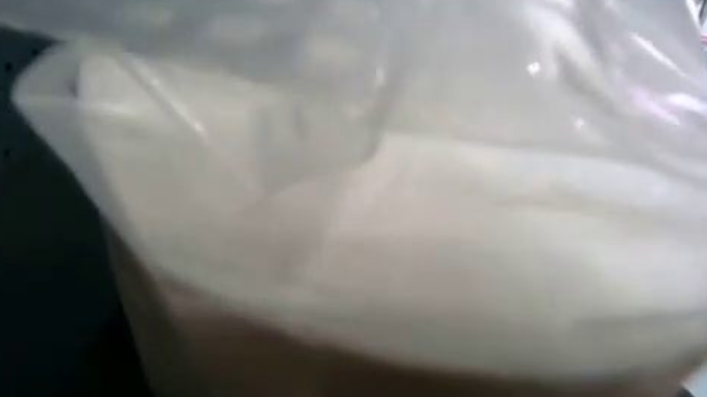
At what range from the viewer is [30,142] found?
336 millimetres

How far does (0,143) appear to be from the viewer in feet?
1.038

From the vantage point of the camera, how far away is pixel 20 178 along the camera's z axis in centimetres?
32.2

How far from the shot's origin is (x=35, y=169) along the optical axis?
1.082 ft

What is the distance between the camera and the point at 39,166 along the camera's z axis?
0.333m

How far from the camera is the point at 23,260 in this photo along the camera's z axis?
271 mm

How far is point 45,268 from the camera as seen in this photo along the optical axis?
0.880ft

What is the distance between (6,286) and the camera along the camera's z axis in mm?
257
